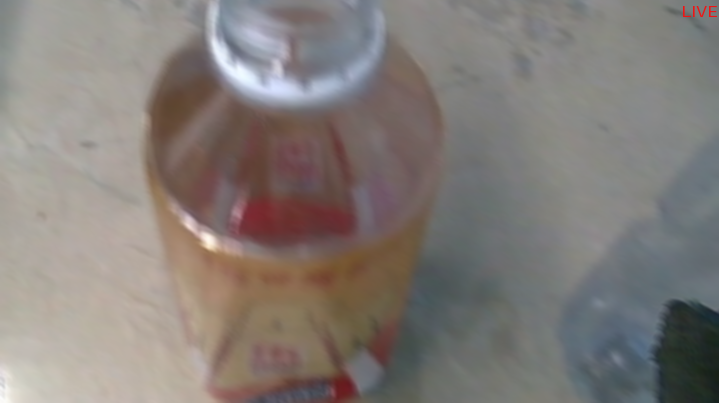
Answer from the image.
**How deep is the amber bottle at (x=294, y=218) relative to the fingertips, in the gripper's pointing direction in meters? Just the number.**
0.035

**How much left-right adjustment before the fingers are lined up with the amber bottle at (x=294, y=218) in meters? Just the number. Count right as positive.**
-0.006

